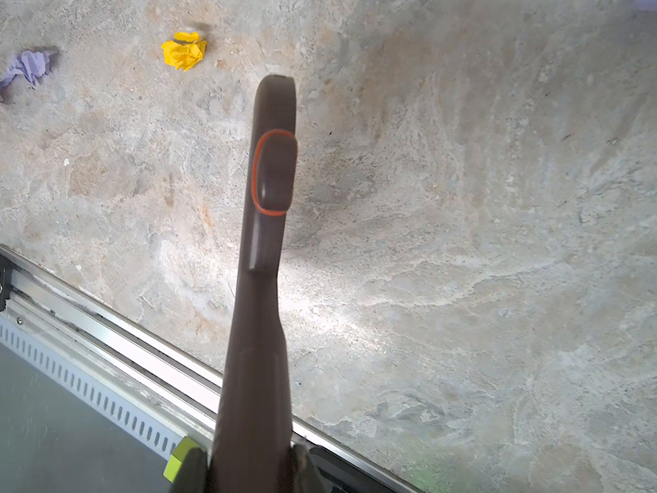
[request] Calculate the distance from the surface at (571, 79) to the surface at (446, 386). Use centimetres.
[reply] 21.0 cm.
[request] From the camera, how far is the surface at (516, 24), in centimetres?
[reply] 27.0 cm.
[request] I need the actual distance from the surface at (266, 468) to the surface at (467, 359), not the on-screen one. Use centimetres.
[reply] 26.1 cm.
